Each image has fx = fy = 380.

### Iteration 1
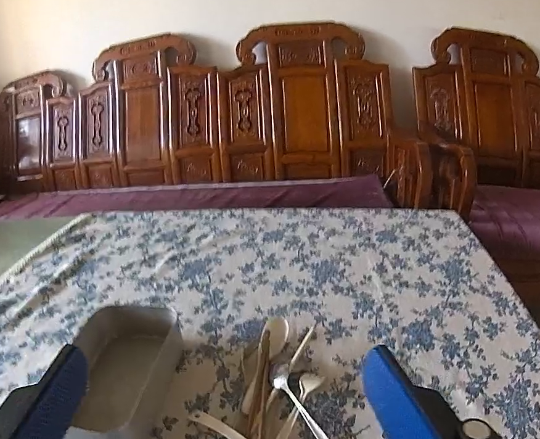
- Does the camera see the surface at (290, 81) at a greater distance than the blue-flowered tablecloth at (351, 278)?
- yes
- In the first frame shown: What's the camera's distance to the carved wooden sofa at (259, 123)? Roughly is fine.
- 1516 mm

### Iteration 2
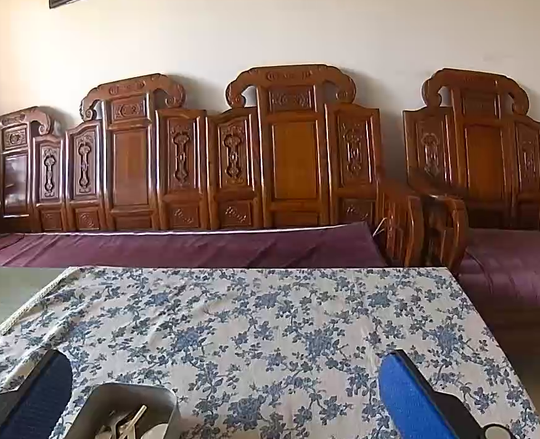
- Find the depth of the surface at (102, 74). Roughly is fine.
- 1566 mm
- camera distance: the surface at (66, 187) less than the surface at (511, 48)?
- no
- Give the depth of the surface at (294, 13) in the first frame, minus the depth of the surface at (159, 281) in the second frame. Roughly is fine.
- 570 mm
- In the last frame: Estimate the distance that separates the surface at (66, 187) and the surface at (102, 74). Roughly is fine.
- 566 mm
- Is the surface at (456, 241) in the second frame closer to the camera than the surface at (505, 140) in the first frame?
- yes
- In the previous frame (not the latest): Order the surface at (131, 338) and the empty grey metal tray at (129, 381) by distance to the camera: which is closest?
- the empty grey metal tray at (129, 381)
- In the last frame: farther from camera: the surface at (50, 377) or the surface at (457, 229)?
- the surface at (457, 229)
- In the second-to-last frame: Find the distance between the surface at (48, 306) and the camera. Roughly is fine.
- 559 mm
